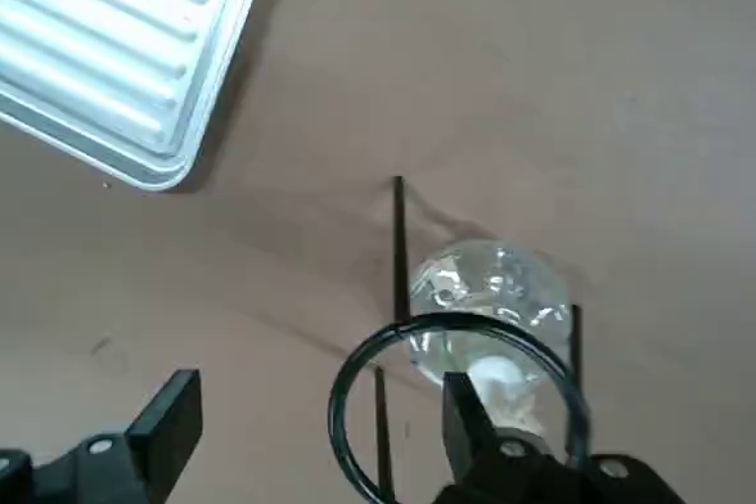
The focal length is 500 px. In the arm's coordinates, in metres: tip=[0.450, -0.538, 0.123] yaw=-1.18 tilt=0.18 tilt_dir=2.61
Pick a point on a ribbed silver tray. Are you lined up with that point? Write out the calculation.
Ribbed silver tray: pixel (89, 23)
Going straight down, the gripper lands at: (373, 261)
Offset right in the image ≈ -0.157 m
Offset up in the image ≈ 0.129 m
Image right, in the arm's axes = (cos(yaw), sin(yaw)) = (cos(-1.18), sin(-1.18)) = (0.381, -0.925)
Image up, in the arm's axes = (-sin(yaw), cos(yaw)) = (0.925, 0.381)
Move = offset right · image right + offset up · image up = -0.157 · (0.381, -0.925) + 0.129 · (0.925, 0.381) = (0.060, 0.194) m
Goal = tip + move = (0.450, -0.538) + (0.060, 0.194) = (0.510, -0.344) m
Length of the move = √(0.060² + 0.194²) = 0.203 m
Lined up (within 0.02 m)? 0.203 ≥ 0.02, so no
